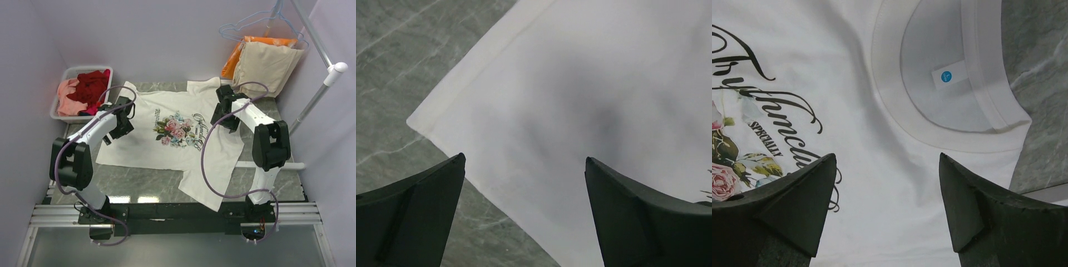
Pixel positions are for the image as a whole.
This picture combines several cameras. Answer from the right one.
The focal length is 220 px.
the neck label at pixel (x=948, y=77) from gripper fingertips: 86mm.
